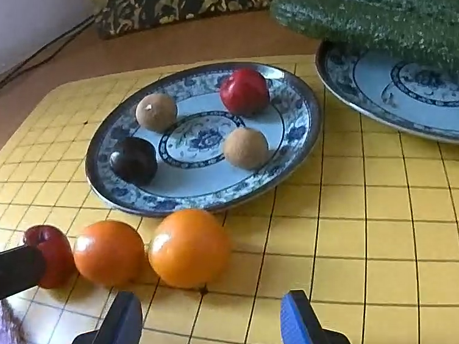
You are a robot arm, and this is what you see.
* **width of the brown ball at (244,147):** 2.4 cm
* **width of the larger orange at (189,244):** 3.3 cm
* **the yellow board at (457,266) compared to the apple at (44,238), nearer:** the yellow board
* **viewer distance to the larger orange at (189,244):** 15.2 cm
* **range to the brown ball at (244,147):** 18.8 cm
